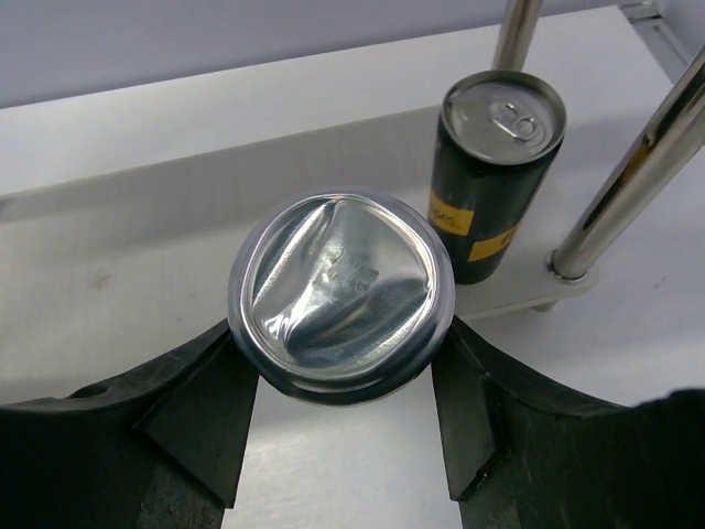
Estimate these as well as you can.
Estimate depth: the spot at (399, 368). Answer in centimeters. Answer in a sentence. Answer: The spot at (399, 368) sits about 10.2 cm away.
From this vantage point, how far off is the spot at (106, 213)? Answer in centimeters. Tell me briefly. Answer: Estimated at 36.5 cm.
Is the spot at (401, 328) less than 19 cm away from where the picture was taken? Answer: yes
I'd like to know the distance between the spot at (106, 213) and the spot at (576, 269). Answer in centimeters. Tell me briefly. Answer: Around 37.4 cm, point to point.
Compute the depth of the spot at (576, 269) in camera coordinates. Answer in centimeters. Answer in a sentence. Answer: The camera is 29.6 cm from the spot at (576, 269).
